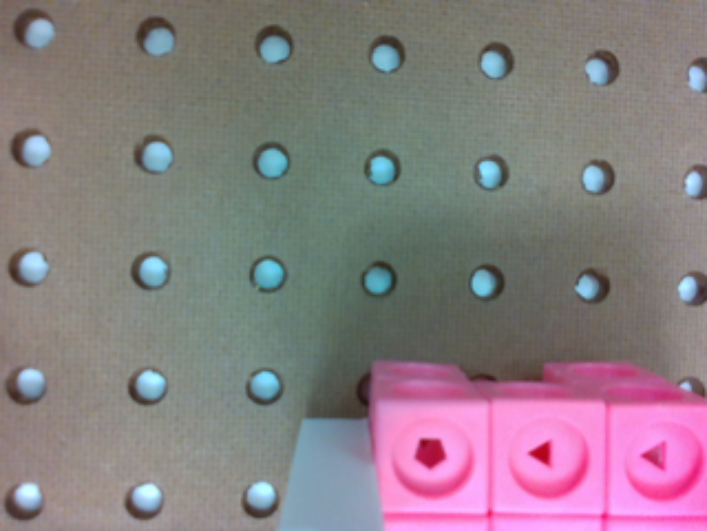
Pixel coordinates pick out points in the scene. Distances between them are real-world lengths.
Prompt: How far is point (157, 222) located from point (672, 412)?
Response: 4.3 in

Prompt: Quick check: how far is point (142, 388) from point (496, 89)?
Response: 4.1 in

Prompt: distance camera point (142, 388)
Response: 6.0 in

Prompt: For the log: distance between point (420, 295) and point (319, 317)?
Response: 0.9 in

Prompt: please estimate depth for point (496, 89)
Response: 6.2 in

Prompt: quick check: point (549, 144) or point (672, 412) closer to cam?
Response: point (672, 412)

